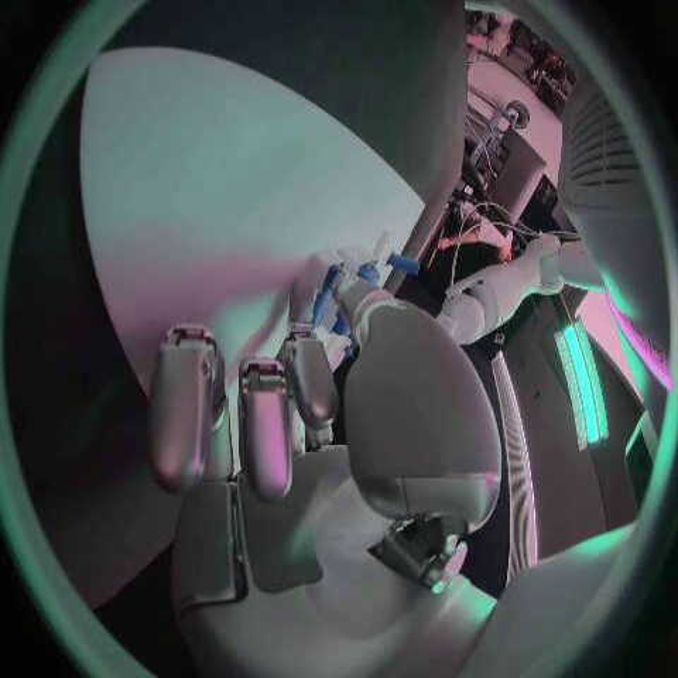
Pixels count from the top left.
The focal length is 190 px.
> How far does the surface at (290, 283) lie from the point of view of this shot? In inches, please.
4.7 inches
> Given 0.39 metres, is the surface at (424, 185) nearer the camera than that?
yes
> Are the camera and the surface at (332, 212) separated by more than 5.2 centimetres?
yes
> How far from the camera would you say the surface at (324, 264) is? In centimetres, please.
12.1 centimetres
